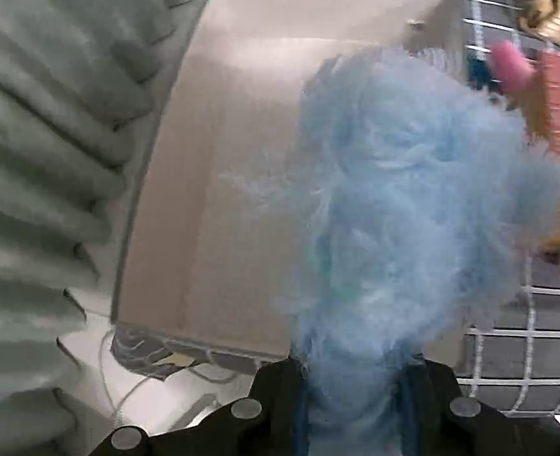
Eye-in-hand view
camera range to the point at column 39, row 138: 0.70 m.
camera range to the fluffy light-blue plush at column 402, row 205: 0.07 m.
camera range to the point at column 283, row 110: 0.35 m.
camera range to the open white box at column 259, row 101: 0.35 m.
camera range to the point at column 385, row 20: 0.31 m.
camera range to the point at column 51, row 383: 0.80 m.
